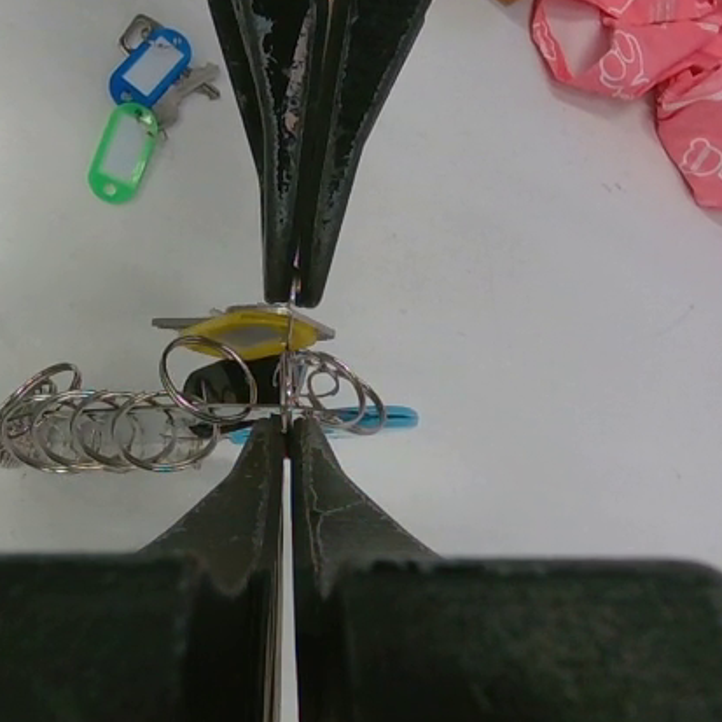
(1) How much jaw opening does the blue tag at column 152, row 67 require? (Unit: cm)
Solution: 2.2 cm
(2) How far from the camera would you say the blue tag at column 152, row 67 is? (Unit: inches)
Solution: 12.4 in
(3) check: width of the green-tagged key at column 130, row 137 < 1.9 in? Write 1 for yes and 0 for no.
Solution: 1
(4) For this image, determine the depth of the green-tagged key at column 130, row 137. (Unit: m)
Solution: 0.309 m
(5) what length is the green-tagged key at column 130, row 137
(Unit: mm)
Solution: 48 mm
